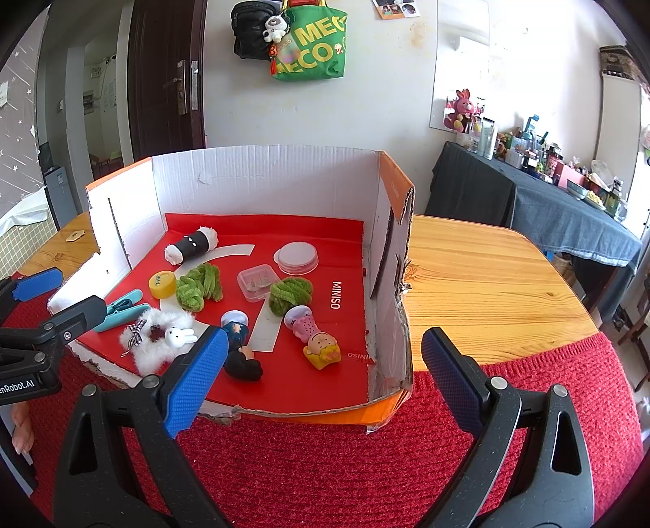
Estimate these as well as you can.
Please tell me the depth of the green yarn balls at (x=199, y=286) as seen from the camera.
a) 18.5 cm
b) 35.0 cm
c) 9.7 cm

a)

Pixel (x=201, y=255) is less than 60 cm from camera, true?
a) Yes
b) No

a)

How far is pixel (x=400, y=401) from where the picture was taken?
a) 9.8 cm
b) 21.1 cm
c) 45.6 cm

a)

How far away does pixel (x=230, y=221) sit from the point where this was shot?
a) 16.4 cm
b) 28.0 cm
c) 47.7 cm

b)

distance pixel (x=408, y=125) and the green yarn balls at (x=199, y=286)
a) 20.8 cm
b) 68.1 cm
c) 37.6 cm
d) 123.4 cm

d)

How far does pixel (x=408, y=125) lie from the point of view of this shot?
a) 106.7 cm
b) 53.4 cm
c) 37.7 cm
d) 75.5 cm

a)

Which of the two, pixel (x=464, y=420) or pixel (x=358, y=375), is further from the camera?
a) pixel (x=358, y=375)
b) pixel (x=464, y=420)

a)

